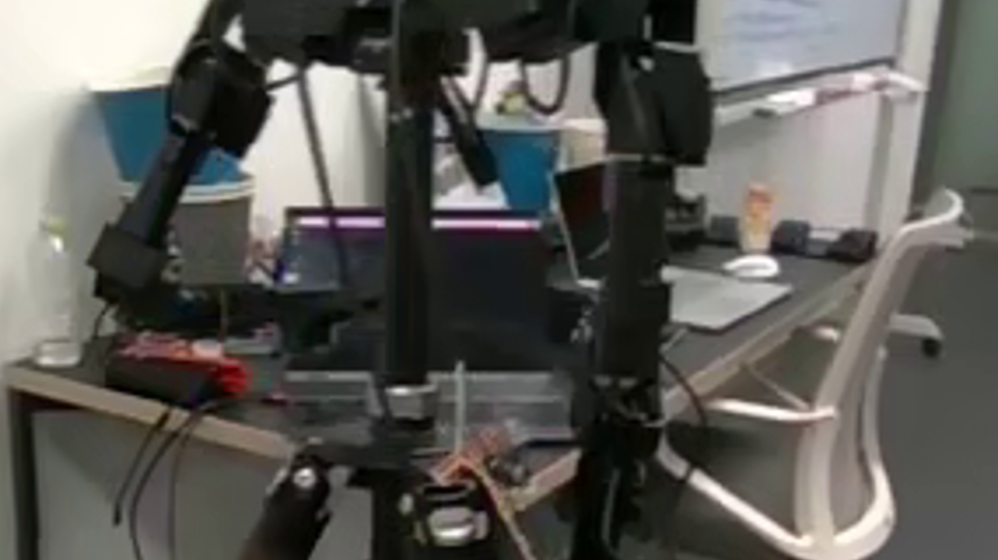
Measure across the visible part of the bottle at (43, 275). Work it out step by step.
Real span ≈ 20.7 cm
Edges: (43, 218), (43, 365)
Span in the image = 365 - 218 = 147 px
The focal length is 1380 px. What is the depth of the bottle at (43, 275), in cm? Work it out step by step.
Depth = focal length * real span / span in the image = 1380 * 20.7 / 147 = 194.3 cm
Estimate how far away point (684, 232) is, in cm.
270.7
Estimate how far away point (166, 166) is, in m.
0.944
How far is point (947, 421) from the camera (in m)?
3.975
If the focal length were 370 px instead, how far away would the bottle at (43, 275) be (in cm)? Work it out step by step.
Depth = focal length * real span / span in the image = 370 * 20.7 / 147 = 52.1 cm
